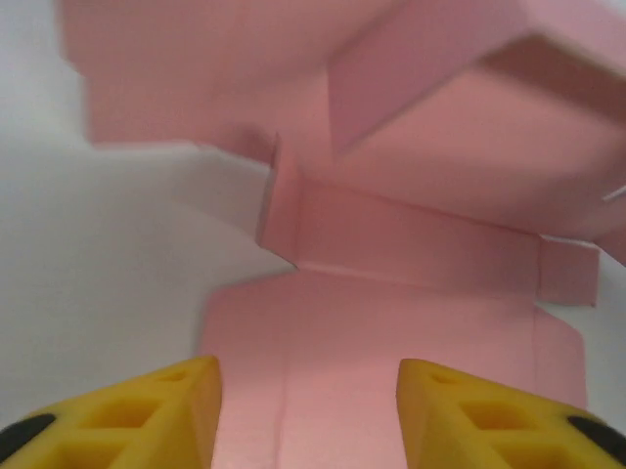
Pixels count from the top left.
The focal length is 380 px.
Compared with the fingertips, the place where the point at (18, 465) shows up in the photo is lower.
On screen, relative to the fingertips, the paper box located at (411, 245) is higher.
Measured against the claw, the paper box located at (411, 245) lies right.
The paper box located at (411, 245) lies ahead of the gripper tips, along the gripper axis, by 10.1 cm.
